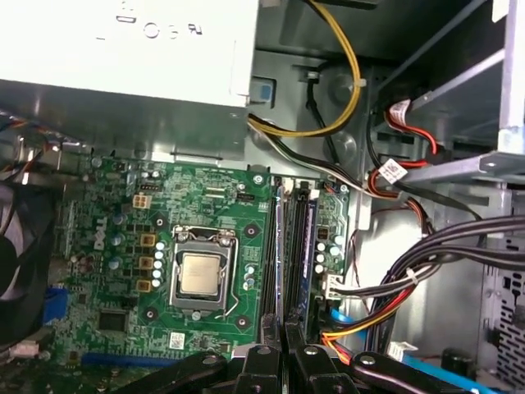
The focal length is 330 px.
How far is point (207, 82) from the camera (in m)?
0.130
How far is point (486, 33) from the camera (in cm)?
15.8
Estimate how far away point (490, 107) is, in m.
0.203
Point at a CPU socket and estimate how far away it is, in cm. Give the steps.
Position in the image: (205, 252)
Endpoints: (201, 314), (206, 227)
Size in the image = sqrt((206 - 201)^2 + (314 - 227)^2) = 87 px
Physical size: about 7.1 cm
Distance from the camera = focal length * physical size / size in the image = 330 * 7.1 / 87 = 26.9 cm
